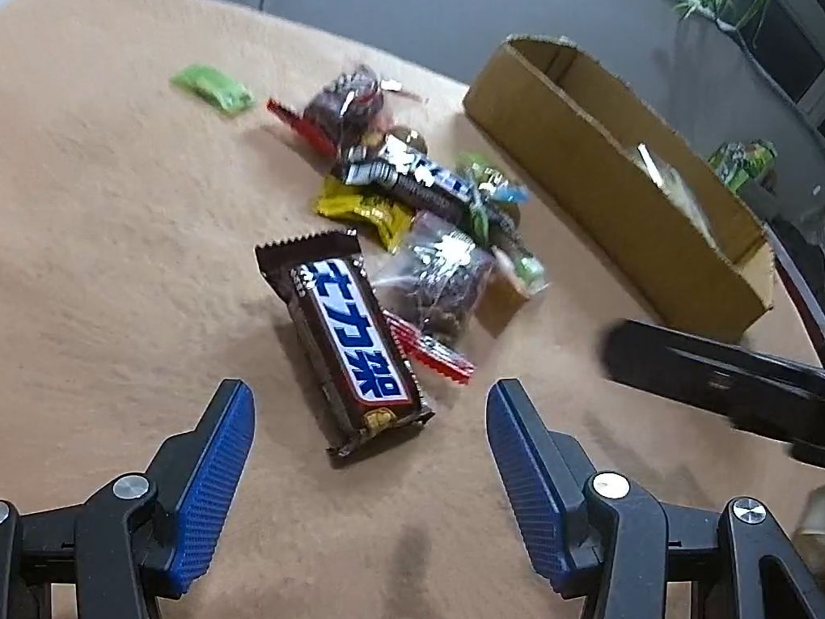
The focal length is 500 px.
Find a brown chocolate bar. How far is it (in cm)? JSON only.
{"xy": [347, 337], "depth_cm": 15.6}
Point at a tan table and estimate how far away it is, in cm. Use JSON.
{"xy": [16, 249], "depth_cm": 14.7}
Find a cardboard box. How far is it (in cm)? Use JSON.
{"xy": [614, 175], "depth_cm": 27.6}
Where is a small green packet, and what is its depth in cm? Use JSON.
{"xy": [211, 86], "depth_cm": 24.4}
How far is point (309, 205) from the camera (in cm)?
22.3
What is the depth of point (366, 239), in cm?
22.4
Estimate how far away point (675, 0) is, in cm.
64.9
